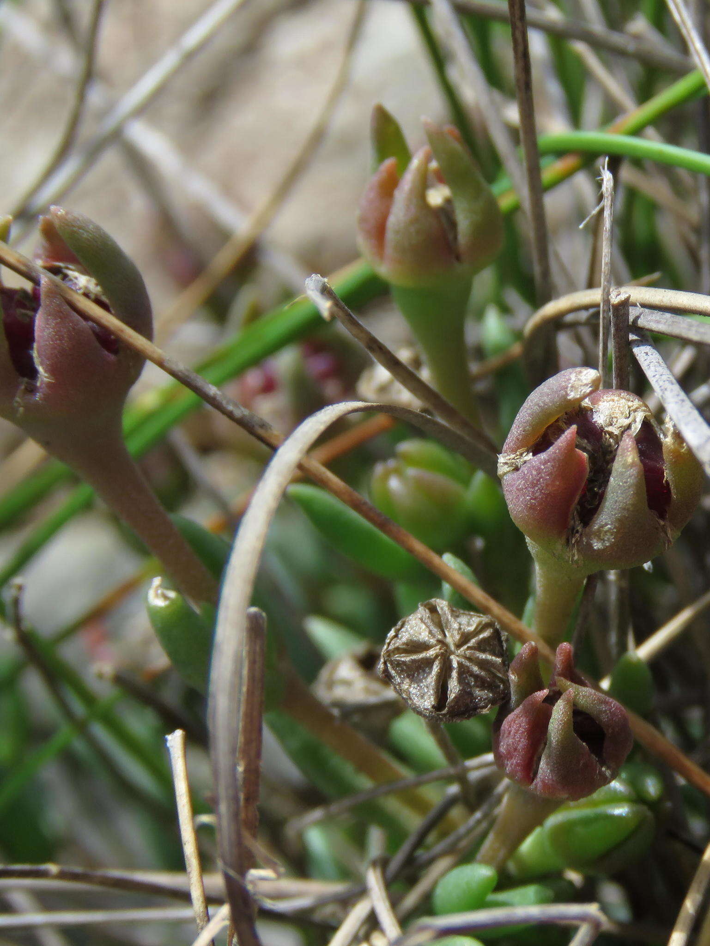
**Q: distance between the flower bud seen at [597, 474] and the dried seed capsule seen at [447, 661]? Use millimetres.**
13

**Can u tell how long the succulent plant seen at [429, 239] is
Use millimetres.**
19

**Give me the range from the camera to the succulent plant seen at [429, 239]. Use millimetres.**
77

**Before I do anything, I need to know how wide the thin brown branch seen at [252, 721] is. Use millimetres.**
1

